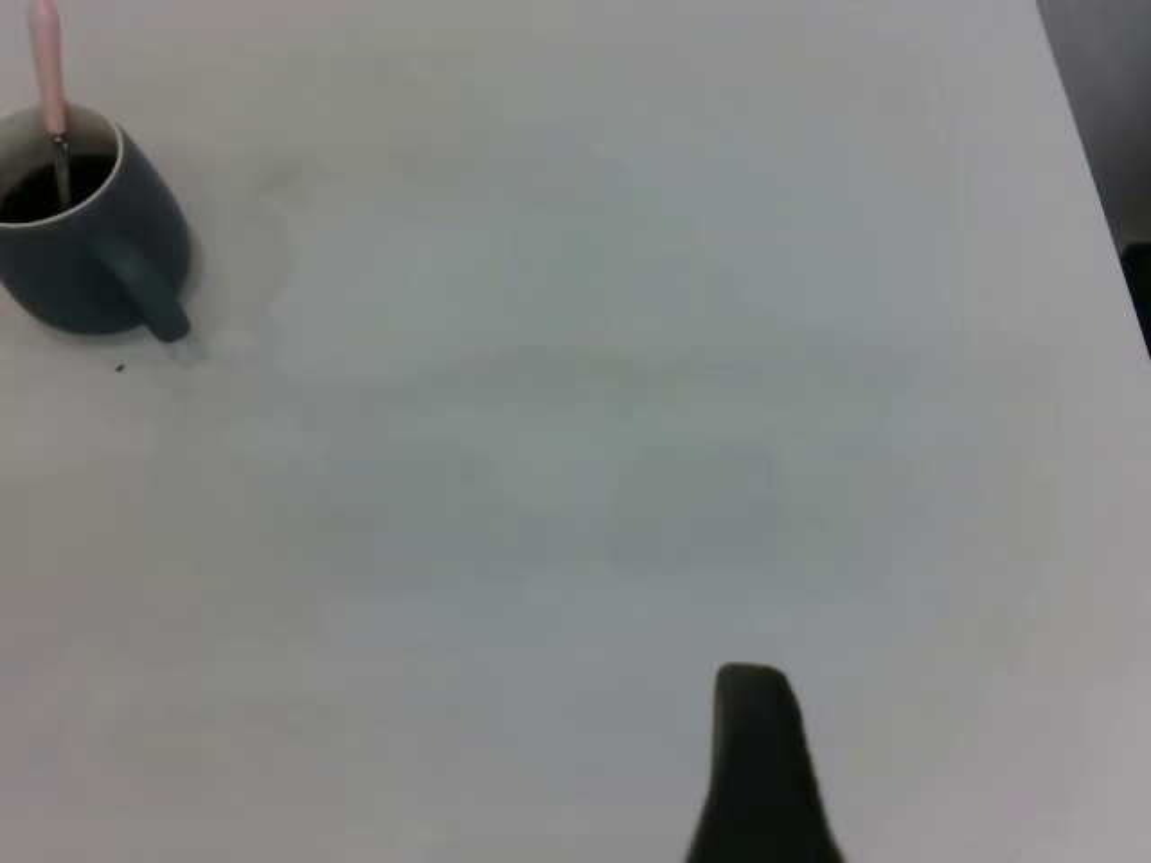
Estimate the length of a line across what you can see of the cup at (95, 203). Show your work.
Actual size ≈ 10.7 cm
Endpoints: (95, 112), (95, 333)
Size in the image = 333 − 112 = 221 px
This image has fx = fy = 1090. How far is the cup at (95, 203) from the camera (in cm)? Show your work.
Distance = focal length × actual size / size in the image = 1090 × 10.7 / 221 = 52.8 cm
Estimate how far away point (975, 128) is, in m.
0.634
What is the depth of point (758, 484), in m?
0.524
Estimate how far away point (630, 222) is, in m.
0.599
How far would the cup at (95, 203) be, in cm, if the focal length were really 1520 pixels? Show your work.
Distance = focal length × actual size / size in the image = 1520 × 10.7 / 221 = 73.6 cm
